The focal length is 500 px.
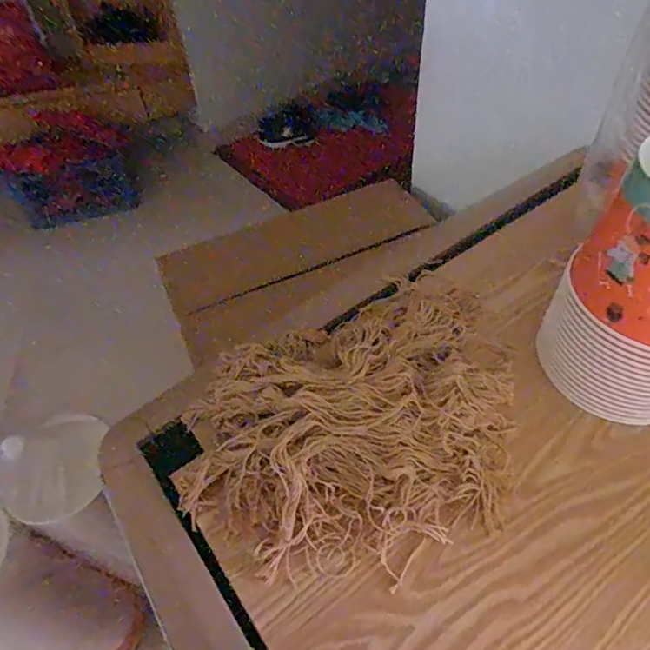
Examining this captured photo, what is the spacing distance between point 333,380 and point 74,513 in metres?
0.48

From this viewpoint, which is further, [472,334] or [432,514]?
[472,334]

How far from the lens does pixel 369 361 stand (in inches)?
20.32

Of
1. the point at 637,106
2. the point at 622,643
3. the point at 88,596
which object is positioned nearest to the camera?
the point at 622,643

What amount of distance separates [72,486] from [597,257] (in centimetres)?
71.2

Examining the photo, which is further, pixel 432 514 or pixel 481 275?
pixel 481 275

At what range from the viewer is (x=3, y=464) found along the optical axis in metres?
0.64

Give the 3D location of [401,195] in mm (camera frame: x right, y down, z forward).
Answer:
(117, -197, 767)

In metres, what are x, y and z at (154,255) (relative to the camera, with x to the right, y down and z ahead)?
(-0.181, -0.074, 0.533)

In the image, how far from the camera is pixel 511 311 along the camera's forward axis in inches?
24.66

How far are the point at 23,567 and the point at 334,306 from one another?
22.70 inches

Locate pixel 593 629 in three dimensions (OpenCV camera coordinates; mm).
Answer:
(220, 249, 412)

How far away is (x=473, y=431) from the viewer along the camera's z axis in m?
0.51

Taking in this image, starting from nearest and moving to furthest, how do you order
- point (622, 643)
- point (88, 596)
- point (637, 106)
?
point (622, 643)
point (637, 106)
point (88, 596)

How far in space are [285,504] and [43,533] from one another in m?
0.46

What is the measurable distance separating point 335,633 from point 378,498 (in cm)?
11.5

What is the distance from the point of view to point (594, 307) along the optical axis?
1.541ft

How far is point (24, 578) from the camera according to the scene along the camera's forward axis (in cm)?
70.8

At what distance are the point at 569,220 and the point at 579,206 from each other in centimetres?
2.0

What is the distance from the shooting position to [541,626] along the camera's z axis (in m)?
0.41

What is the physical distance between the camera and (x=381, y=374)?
50.8 centimetres

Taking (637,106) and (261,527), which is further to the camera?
(637,106)

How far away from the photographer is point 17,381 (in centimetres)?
55.4
